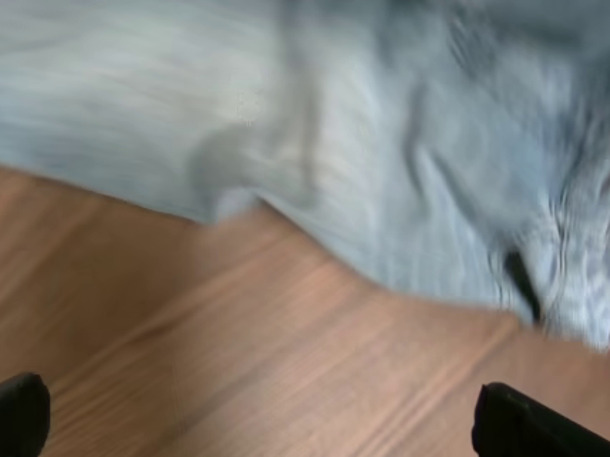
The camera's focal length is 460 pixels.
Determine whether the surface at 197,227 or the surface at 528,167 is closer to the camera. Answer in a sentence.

The surface at 197,227 sits closer.

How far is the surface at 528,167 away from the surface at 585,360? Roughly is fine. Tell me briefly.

Somewhere around 17 centimetres.

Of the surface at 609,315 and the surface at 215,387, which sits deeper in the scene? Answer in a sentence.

The surface at 609,315 is further.

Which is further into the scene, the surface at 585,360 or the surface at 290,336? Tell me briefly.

Probably the surface at 585,360.

